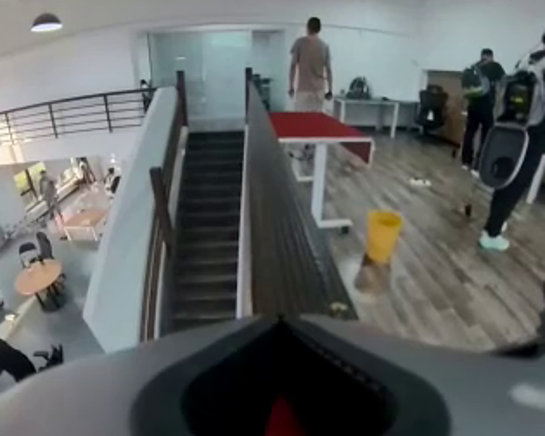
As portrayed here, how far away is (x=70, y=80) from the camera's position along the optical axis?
367.2 centimetres

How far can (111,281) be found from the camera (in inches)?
80.08

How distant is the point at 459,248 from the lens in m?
1.51

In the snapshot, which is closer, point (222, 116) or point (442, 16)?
point (442, 16)

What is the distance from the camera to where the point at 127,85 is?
12.863 ft

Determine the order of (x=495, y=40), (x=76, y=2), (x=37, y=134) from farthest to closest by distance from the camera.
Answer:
(x=37, y=134) > (x=76, y=2) > (x=495, y=40)

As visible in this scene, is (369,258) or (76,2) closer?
(369,258)

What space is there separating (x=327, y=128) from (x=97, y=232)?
221.90 inches

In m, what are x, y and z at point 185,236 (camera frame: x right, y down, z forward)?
(-1.214, 0.267, 3.567)

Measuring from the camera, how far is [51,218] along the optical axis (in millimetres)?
5813

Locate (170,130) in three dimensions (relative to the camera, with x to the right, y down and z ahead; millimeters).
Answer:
(-1516, -1275, 3559)

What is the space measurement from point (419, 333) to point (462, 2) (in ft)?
15.78

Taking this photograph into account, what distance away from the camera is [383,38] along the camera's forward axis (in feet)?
13.13

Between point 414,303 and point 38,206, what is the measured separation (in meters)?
8.76

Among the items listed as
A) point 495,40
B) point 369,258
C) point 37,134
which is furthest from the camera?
point 37,134

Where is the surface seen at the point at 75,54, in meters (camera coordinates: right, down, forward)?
(-3.597, -2.875, 3.484)

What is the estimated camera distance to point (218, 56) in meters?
4.83

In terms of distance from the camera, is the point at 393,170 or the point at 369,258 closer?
the point at 369,258

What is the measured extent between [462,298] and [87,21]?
20.057ft

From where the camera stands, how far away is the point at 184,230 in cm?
359.9

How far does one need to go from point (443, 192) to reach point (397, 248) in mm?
1186

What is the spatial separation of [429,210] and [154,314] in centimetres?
287.5

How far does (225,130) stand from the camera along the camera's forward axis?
446.4 centimetres
